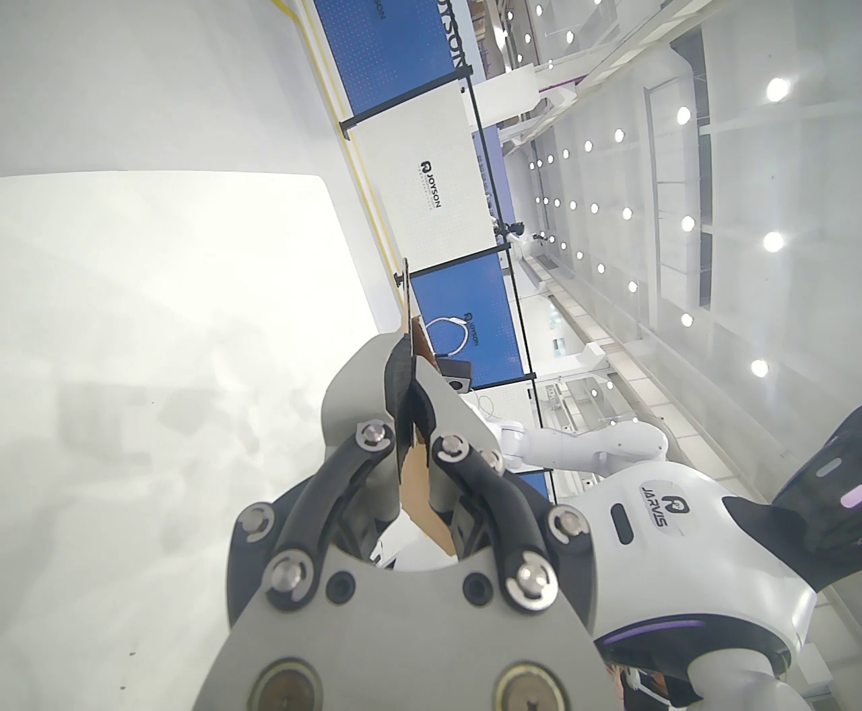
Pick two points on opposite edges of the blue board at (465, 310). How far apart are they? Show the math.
Actual size ≈ 139.9 cm
Edge pixels: (453, 265), (487, 384)
Size in the image = √((487 − 453)² + (384 − 265)²) = 124 px
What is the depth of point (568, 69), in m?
4.624
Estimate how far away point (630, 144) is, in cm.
518.0
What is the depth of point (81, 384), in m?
0.235
